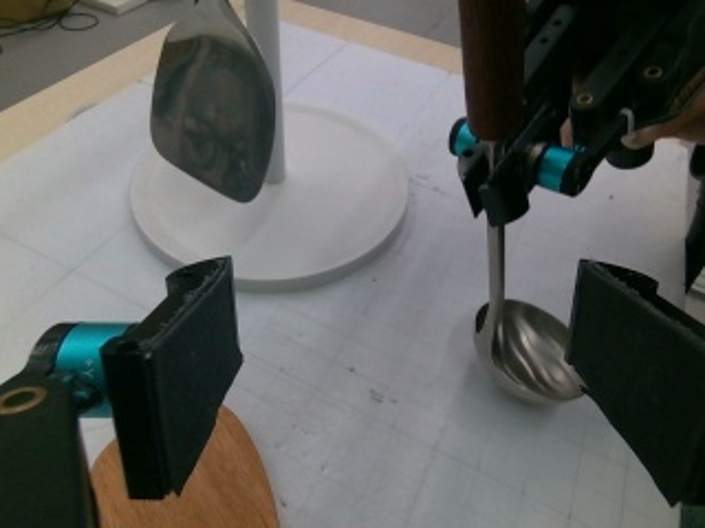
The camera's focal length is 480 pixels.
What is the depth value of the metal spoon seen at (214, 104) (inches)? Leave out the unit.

10.1

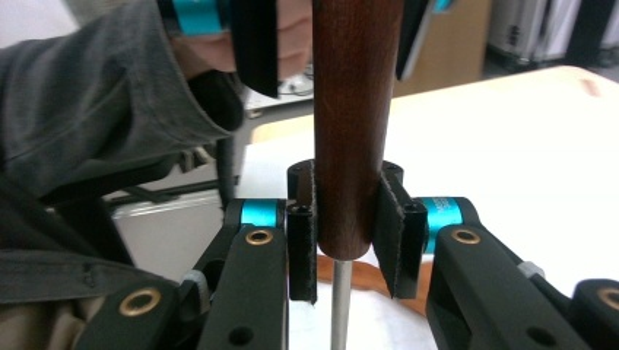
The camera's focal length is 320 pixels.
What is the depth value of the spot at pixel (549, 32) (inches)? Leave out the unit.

66.6

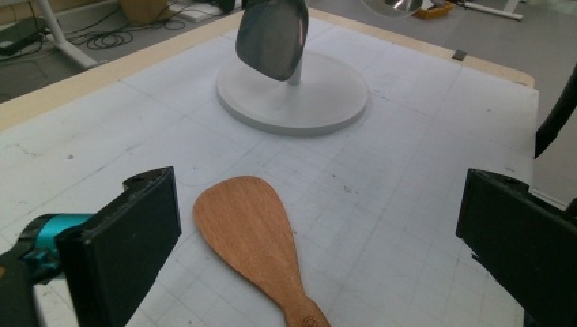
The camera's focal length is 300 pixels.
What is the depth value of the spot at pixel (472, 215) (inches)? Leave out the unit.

3.4

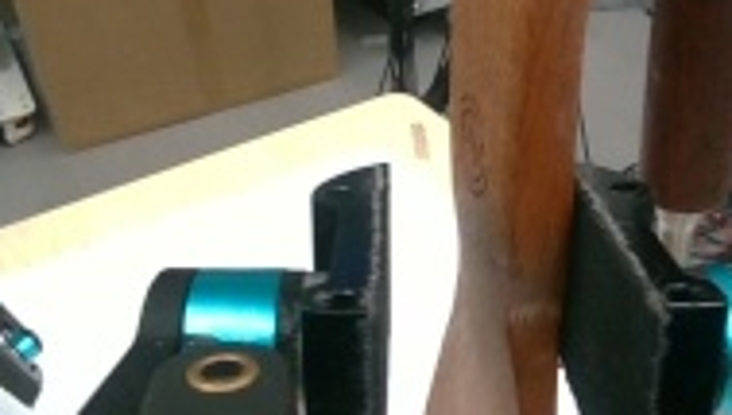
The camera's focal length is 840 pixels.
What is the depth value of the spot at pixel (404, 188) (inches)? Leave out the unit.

27.6

